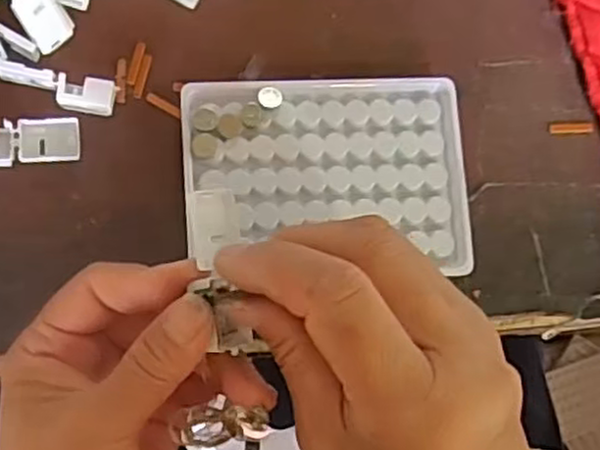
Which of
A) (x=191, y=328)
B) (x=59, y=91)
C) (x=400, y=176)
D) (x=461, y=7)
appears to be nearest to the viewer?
(x=191, y=328)

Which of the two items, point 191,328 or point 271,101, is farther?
point 271,101

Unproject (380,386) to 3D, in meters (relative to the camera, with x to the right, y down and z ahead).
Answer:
(0.021, 0.043, 0.190)

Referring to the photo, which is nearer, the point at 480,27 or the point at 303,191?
the point at 303,191

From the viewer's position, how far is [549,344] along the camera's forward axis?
1054 mm

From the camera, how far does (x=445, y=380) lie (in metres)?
0.192

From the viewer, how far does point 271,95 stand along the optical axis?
1.103ft

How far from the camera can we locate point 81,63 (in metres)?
0.328

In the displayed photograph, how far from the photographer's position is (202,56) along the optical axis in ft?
1.136

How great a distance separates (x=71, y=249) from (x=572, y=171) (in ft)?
0.812

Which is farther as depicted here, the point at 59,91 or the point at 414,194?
the point at 414,194

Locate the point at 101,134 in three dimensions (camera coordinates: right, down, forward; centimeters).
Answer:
(-9.4, -4.3, 32.8)

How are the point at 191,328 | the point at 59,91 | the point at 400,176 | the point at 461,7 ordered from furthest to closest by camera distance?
the point at 461,7
the point at 400,176
the point at 59,91
the point at 191,328

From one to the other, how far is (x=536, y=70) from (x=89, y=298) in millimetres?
255

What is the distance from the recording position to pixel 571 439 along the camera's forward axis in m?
1.013

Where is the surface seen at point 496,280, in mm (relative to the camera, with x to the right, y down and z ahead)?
(92, 27, 354)

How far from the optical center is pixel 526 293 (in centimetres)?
35.7

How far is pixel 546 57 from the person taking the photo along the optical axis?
0.382 meters

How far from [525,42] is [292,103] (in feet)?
0.420

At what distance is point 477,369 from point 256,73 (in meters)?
0.201

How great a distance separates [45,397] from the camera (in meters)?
0.236

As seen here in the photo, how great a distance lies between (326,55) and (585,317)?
17.6 cm

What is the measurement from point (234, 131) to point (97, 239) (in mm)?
80
